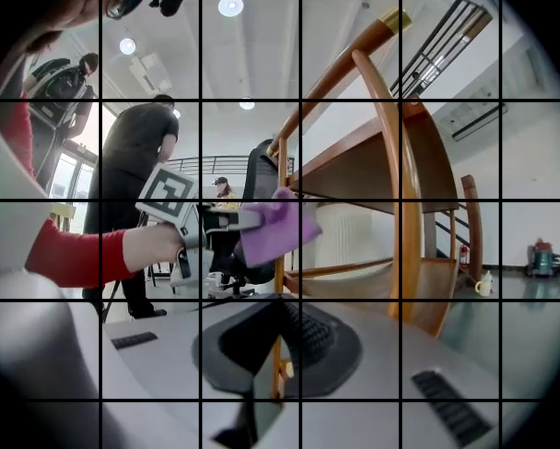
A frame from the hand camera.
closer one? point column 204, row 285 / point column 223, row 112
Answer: point column 204, row 285
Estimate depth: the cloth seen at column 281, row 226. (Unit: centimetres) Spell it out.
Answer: twenty-six centimetres
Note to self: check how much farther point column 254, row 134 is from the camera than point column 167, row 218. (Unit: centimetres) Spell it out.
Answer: four hundred seventy centimetres
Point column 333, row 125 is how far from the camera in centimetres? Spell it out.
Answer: one hundred forty-eight centimetres
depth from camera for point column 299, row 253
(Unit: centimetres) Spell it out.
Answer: one hundred fifteen centimetres
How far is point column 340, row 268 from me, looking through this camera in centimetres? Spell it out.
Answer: thirty-seven centimetres
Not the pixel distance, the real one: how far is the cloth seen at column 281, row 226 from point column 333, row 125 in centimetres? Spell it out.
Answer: one hundred eighty-seven centimetres
